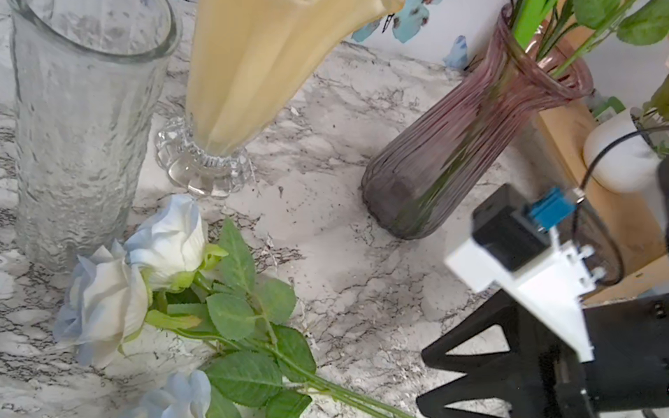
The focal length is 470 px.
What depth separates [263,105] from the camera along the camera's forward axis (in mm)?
359

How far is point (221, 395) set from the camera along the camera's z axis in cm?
30.4

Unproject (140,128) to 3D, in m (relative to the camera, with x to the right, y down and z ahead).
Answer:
(-0.107, -0.041, 0.252)

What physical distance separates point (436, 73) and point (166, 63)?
0.62m

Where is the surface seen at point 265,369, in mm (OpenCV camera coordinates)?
(-50, 107, 321)

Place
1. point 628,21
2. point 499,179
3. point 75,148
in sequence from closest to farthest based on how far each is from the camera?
point 75,148 < point 628,21 < point 499,179

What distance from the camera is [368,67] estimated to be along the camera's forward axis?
2.252 ft

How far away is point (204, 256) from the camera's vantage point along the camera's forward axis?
31.9 cm

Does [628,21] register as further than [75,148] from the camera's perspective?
Yes

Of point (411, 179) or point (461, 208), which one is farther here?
point (461, 208)

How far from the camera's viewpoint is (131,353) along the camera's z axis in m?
0.32

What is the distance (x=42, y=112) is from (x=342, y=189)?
0.34m

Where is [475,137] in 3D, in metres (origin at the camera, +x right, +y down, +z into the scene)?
(0.119, -0.056, 0.434)

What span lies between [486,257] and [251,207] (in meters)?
0.27

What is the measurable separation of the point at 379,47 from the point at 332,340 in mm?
463

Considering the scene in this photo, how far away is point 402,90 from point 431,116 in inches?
9.90

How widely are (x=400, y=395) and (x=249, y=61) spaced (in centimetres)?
29.5

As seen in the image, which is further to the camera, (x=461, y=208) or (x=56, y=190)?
(x=461, y=208)

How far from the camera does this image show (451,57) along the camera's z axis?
0.81 meters

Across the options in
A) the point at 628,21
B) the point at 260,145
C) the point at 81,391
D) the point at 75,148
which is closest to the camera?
the point at 75,148

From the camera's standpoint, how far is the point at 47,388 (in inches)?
11.03

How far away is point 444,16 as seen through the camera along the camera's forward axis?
0.74 meters

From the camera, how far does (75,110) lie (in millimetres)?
215
